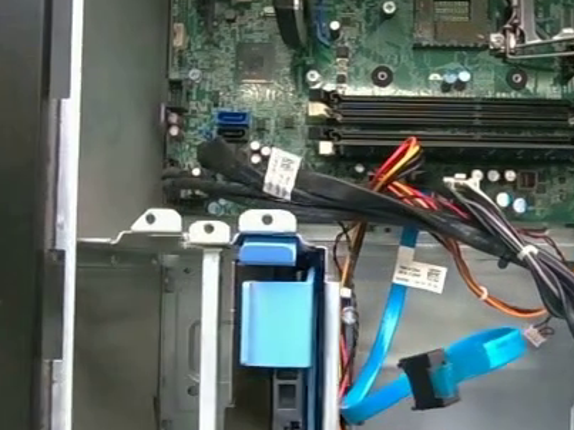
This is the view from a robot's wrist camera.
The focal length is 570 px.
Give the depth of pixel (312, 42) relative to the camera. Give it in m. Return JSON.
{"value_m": 0.32}
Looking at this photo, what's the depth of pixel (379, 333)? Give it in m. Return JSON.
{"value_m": 0.27}
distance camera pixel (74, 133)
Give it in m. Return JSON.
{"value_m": 0.17}
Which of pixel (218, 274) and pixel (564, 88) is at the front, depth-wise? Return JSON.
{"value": "pixel (218, 274)"}
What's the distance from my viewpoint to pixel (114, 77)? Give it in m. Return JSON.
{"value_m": 0.25}
